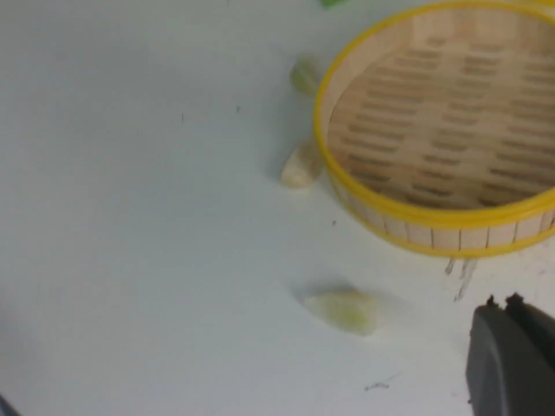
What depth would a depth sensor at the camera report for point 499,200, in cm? about 38.3cm
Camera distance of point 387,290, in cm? about 39.9cm
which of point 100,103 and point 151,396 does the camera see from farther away point 100,103
